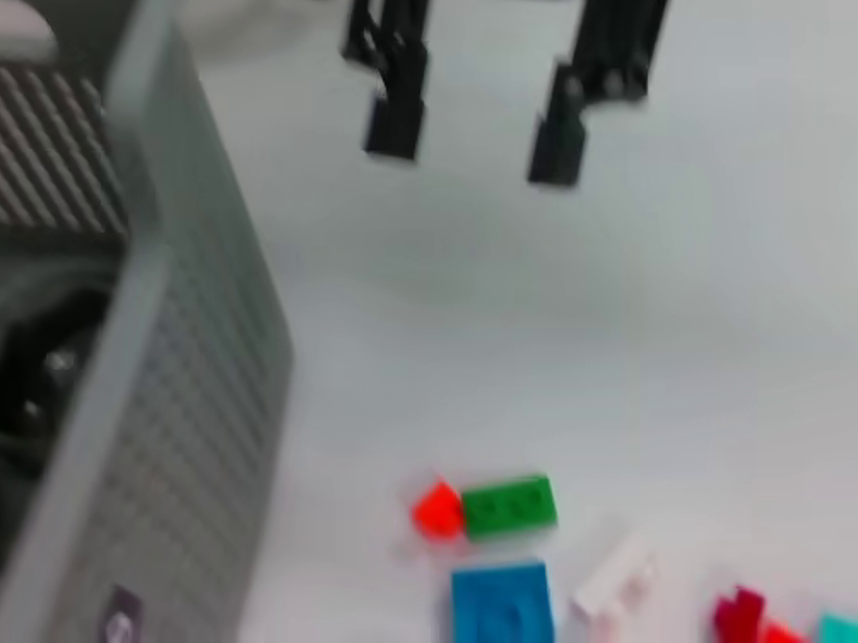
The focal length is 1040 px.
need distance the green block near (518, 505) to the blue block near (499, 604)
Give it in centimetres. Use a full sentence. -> From the green block near (518, 505) to the blue block near (499, 604) it is 3.4 centimetres.
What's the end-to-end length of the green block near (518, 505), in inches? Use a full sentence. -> The span of the green block near (518, 505) along its longest direction is 1.2 inches.
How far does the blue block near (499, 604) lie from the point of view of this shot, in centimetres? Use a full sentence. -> The range from the camera to the blue block near (499, 604) is 33.8 centimetres.
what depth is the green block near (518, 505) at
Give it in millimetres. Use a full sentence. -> The camera is separated from the green block near (518, 505) by 356 millimetres.
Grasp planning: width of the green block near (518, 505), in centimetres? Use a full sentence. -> A grasp on the green block near (518, 505) requires a jaw opening of about 1.5 centimetres.
